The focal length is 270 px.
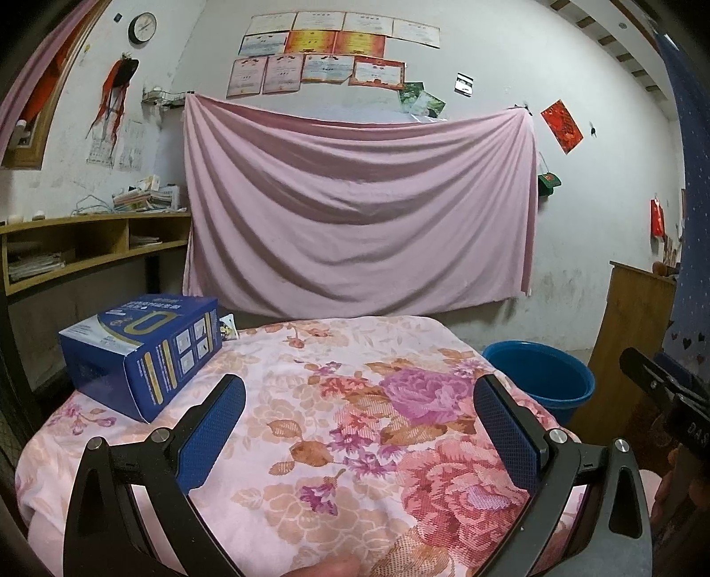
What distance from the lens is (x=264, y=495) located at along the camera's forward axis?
139 mm

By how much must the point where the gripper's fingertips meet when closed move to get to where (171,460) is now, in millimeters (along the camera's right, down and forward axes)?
(-50, 10, -78)

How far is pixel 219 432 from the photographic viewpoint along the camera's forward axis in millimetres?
82

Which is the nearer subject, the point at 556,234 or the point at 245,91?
the point at 245,91

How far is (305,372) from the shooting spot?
313 mm

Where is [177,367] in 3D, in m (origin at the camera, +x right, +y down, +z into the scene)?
(-0.188, 0.072, 0.235)

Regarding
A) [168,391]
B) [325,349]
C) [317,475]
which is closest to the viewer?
[317,475]

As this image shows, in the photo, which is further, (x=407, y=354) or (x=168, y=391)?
(x=407, y=354)

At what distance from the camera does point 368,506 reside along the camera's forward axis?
140 mm

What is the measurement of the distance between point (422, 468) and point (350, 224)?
114.3 centimetres

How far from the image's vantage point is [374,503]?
14.2cm

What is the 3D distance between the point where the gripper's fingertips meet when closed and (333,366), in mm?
216

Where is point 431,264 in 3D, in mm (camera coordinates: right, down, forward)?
(358, -166, 1253)

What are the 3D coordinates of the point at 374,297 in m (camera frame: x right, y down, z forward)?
(0.085, -0.008, 1.259)

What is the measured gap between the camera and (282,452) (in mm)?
187

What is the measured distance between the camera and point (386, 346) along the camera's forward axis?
44.8 centimetres

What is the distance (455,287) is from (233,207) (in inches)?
44.13

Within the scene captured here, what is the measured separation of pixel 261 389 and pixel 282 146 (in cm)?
115.3

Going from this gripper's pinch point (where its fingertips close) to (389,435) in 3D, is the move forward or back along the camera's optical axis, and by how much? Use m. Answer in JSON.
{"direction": "forward", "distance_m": 0.086}

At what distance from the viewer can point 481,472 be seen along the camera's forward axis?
0.163m

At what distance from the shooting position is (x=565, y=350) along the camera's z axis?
155.5cm

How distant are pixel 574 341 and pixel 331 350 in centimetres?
203.6

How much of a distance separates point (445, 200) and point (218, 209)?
1.066 m

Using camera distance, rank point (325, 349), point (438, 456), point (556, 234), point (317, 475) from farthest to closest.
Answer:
1. point (556, 234)
2. point (325, 349)
3. point (438, 456)
4. point (317, 475)

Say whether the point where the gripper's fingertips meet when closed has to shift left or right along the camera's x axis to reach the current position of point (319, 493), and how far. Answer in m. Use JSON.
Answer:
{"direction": "left", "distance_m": 0.025}

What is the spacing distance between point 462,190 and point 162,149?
161.6cm

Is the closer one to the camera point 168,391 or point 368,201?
point 168,391
